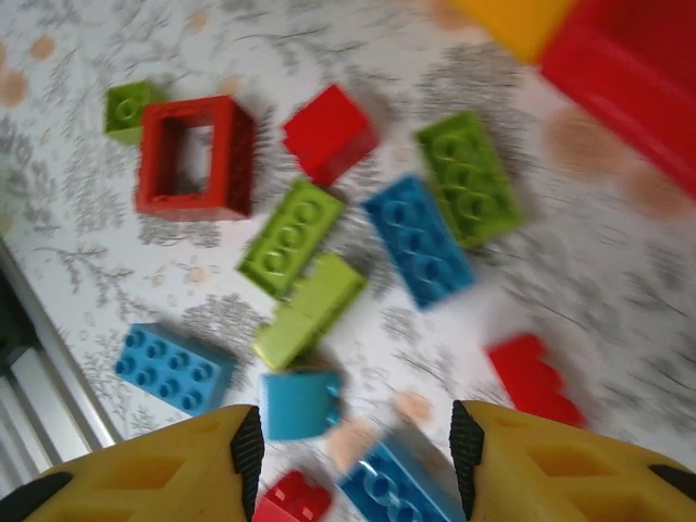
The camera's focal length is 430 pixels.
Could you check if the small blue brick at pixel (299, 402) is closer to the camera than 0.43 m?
Yes
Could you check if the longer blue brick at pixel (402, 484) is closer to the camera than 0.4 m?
Yes
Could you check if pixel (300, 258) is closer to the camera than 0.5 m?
Yes
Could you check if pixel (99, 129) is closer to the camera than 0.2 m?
No
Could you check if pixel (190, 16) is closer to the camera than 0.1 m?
No
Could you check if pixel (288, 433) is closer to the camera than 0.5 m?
Yes
